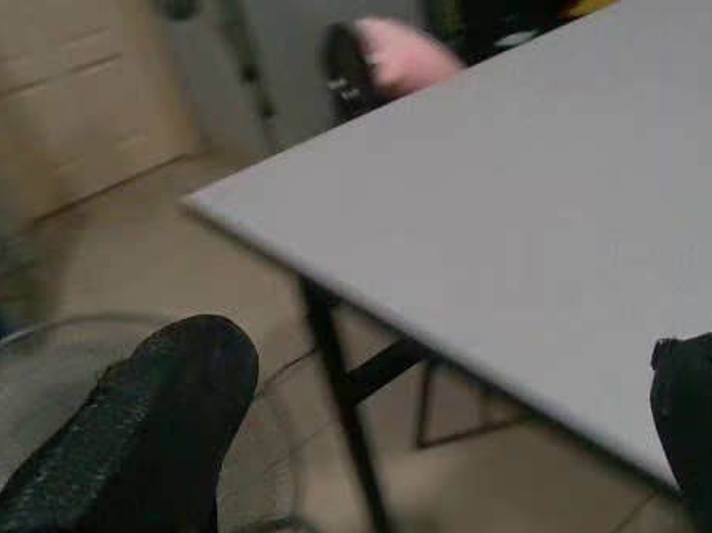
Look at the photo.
Prompt: Give an estimate of the distance between the surface at (115, 335) and the dark leg @ (358, 466). [centimetres] Digits only.
Response: 32.6

Prompt: distance camera the dark leg @ (358, 466)
[centimetres] Digits only.
Response: 65.6

Prompt: With the surface at (217, 189) as zero, what's the depth of the surface at (356, 99)? [centimetres] Digits only.
Response: 31.1

Prompt: Which is the more faraway one, the surface at (534, 343) or the surface at (115, 335)?
Response: surface at (115, 335)

Prompt: Camera distance of the surface at (241, 225)? [centimetres] Digits only.
Response: 49.1

Prompt: What depth does the camera see the surface at (369, 519) at? [centimetres] Digits only.
Response: 68.6

